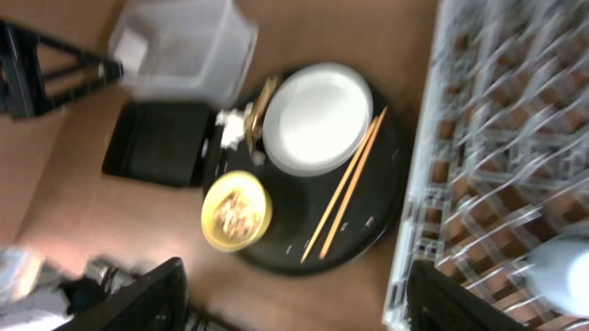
(1) find the forward offset of the yellow bowl near (240,180) from the fingertips along the tool axis
(Unit: mm) Leave out the unit.
Solution: 373
(2) how far is the round black tray near (301,194) off the gripper centerline, left or right? (Unit: mm) Leave out the unit. Use signs: + is right.
Solution: 13
(3) Fingertips to the brown chopstick near (373,137), what's the distance? (Unit: mm) Leave out the unit.
Solution: 391
(4) Left or right: which way must the jaws travel to line up with the yellow bowl near (240,180)?
Solution: left
